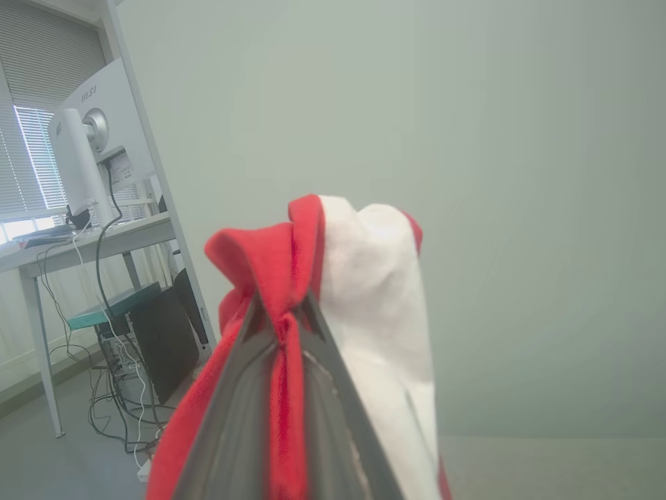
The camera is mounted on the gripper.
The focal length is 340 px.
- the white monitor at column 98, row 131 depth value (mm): 967
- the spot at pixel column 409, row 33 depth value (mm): 581
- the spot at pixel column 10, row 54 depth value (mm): 2065
